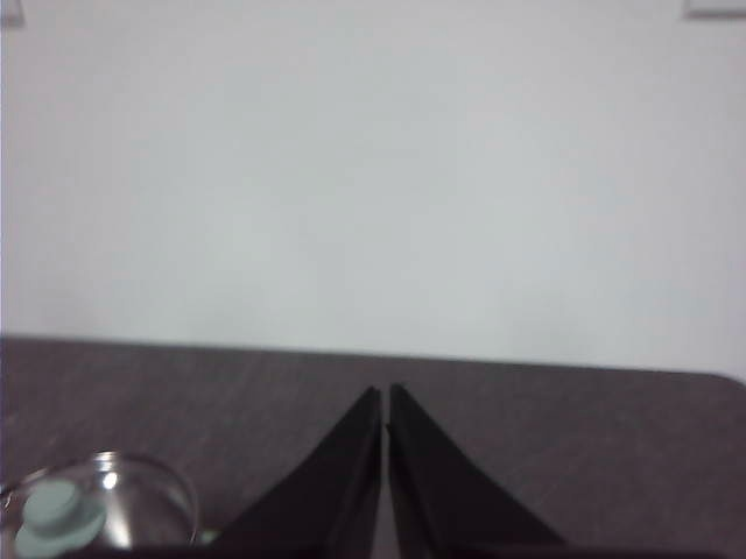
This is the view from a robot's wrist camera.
How far in front of the end effector tip, along its axis, is the lid at pixel 88,512?
=> About 14.5 cm along the axis.
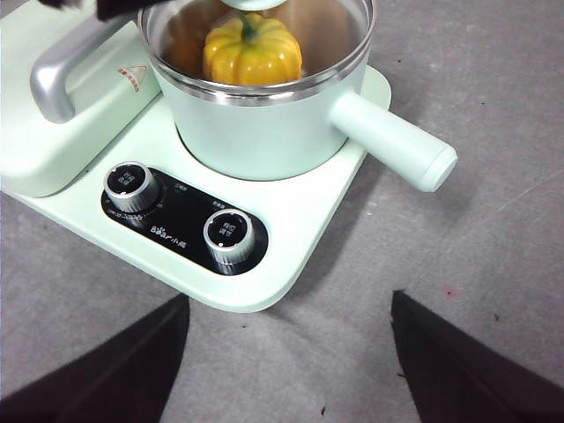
How far in front of the end effector tip, along its axis, is the pumpkin at pixel 251,46?
=> About 23.0 cm along the axis.
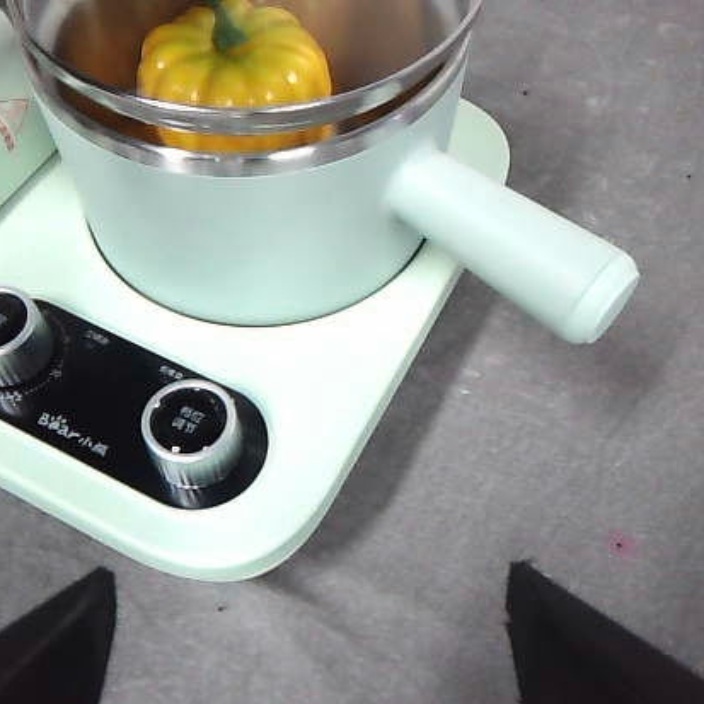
How far in front of the end effector tip, along its axis, is the pumpkin at pixel 234,62?
=> About 22.7 cm along the axis.
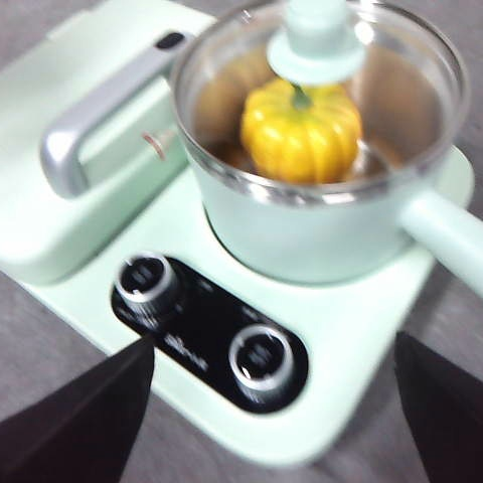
How far in front of the end effector tip, along its axis, is the pumpkin at pixel 301,129?
=> About 18.5 cm along the axis.
